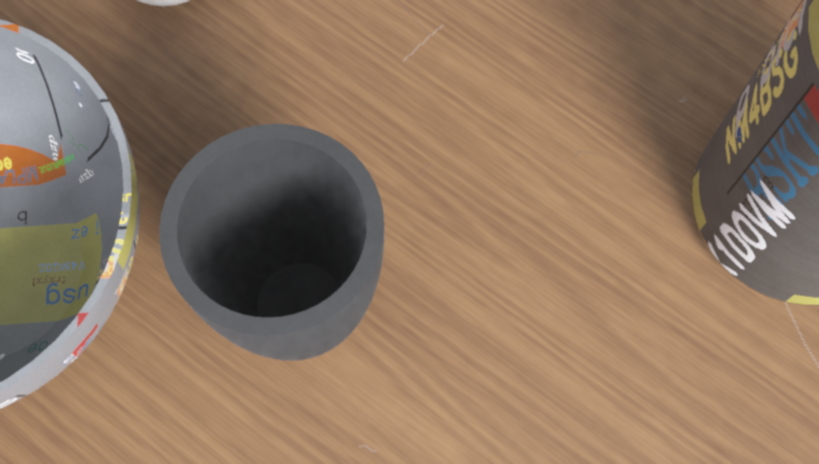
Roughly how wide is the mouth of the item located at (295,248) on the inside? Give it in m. approx. 0.046 m
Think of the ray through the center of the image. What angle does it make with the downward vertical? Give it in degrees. approx. 20°
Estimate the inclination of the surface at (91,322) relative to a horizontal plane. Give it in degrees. approx. 86°
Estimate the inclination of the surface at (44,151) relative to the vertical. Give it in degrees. approx. 40°
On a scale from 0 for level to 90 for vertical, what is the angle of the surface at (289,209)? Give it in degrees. approx. 80°
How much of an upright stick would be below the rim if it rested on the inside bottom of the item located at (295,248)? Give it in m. approx. 0.069 m
